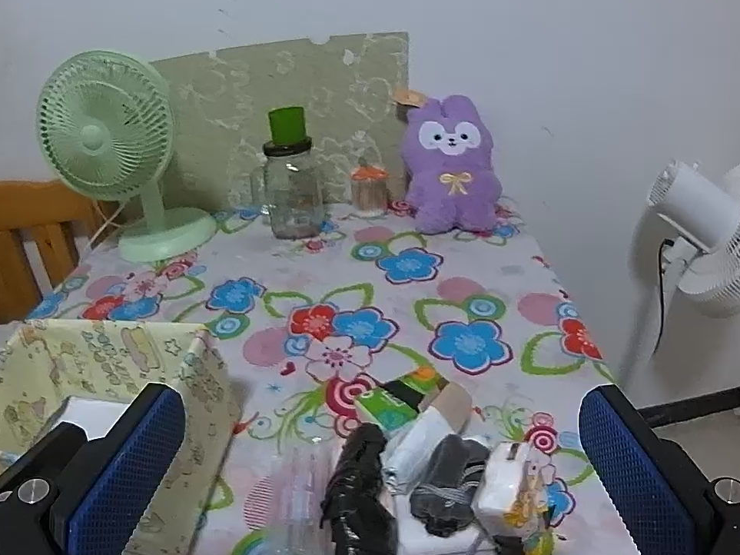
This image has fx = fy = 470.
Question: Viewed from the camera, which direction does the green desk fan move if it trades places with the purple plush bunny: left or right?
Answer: right

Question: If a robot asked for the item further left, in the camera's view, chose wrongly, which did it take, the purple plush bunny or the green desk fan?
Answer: the purple plush bunny

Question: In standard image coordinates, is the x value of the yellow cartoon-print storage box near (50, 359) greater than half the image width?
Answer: no

